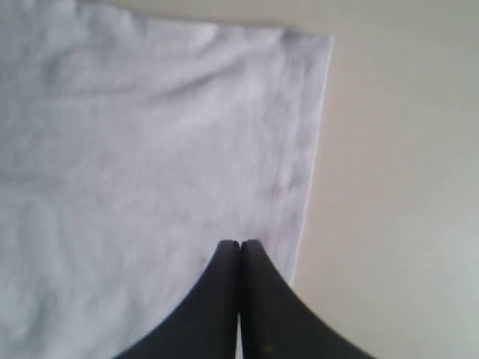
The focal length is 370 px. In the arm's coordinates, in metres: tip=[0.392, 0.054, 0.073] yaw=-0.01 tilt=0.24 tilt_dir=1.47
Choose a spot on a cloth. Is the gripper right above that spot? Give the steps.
Cloth: pixel (159, 138)
Spot straight below the gripper: (231, 201)
Offset right in the image ≈ -0.040 m
Offset up in the image ≈ 0.036 m
Image right, in the arm's axes = (cos(yaw), sin(yaw)) = (cos(-0.01), sin(-0.01)) = (1.000, -0.010)
Image up, in the arm's axes = (-sin(yaw), cos(yaw)) = (0.010, 1.000)
Move = offset right × image right + offset up × image up = -0.040 × (1.000, -0.010) + 0.036 × (0.010, 1.000) = (-0.040, 0.036) m
Target = tip + move = (0.392, 0.054) + (-0.040, 0.036) = (0.352, 0.090) m
Length of the move = √((-0.040)² + 0.036²) = 0.054 m
Lined up (within 0.02 m)? 0.054 ≥ 0.02, so no
